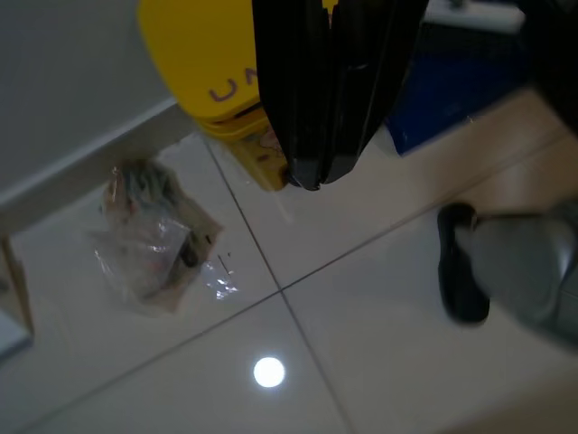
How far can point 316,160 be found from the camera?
0.278ft

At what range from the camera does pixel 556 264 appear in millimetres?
218

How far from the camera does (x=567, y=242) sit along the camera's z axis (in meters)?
0.216

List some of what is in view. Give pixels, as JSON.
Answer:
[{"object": "grey leg", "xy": [525, 263]}]

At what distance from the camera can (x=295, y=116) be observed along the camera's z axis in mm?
73

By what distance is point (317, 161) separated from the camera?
8.5 cm

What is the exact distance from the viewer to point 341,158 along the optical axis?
0.085 metres

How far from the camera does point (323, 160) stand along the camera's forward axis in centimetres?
8.7

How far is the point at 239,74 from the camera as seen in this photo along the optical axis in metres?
0.259
